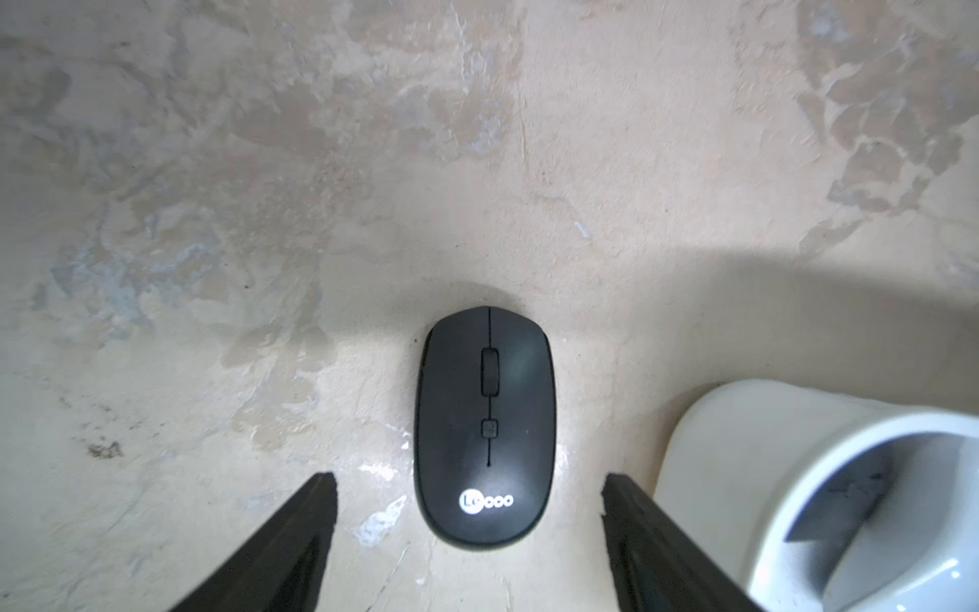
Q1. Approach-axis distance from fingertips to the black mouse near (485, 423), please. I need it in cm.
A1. Estimated 3.1cm.

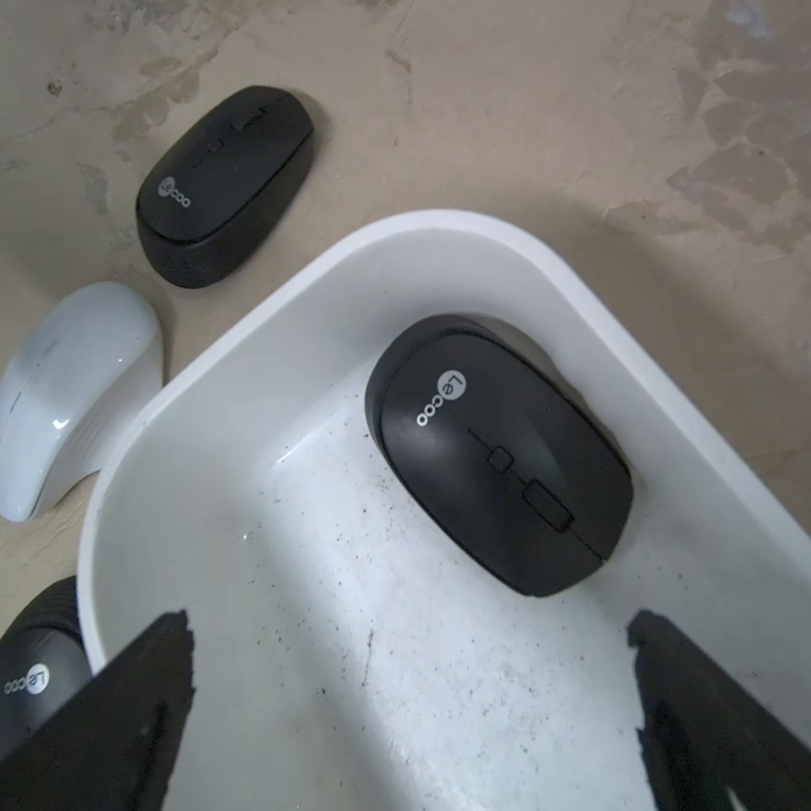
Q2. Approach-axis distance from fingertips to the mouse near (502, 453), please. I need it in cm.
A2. Estimated 7.0cm.

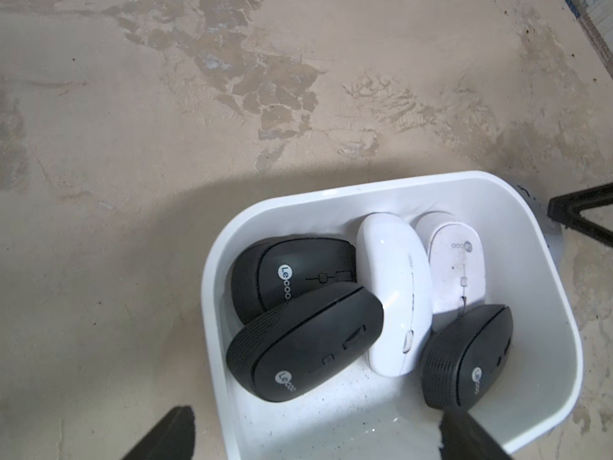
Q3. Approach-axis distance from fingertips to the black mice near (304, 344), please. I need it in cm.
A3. Estimated 6.9cm.

